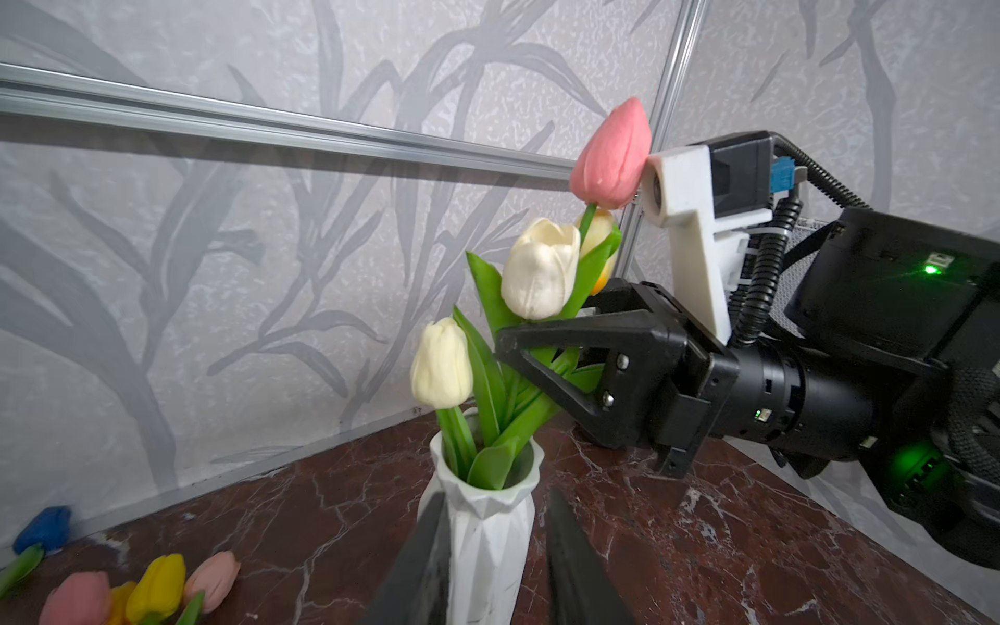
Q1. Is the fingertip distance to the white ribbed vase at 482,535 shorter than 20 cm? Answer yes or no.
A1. yes

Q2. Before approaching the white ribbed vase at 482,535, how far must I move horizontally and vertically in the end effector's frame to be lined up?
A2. 0.8 cm to the left, 11.3 cm down

